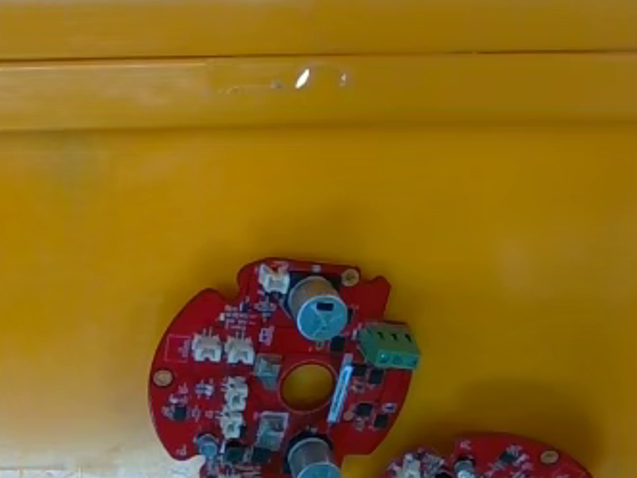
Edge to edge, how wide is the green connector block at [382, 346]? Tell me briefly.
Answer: The estimated width of the green connector block at [382, 346] is 1.8 centimetres.
